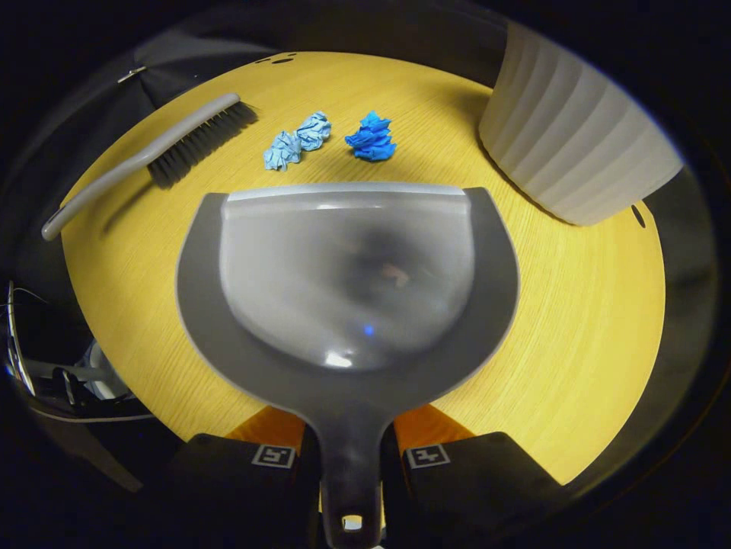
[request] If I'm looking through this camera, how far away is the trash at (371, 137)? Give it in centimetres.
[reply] In camera coordinates, the trash at (371, 137) has a depth of 17.4 centimetres.
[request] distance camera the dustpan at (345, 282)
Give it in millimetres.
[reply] The depth of the dustpan at (345, 282) is 157 millimetres.
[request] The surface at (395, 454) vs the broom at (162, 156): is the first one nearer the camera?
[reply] Yes
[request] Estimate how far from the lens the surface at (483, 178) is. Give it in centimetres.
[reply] The surface at (483, 178) appears at a camera distance of 19.6 centimetres.
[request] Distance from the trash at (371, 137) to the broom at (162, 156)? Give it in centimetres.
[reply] From the broom at (162, 156) to the trash at (371, 137) it is 20.3 centimetres.
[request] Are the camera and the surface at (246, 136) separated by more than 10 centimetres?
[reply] Yes
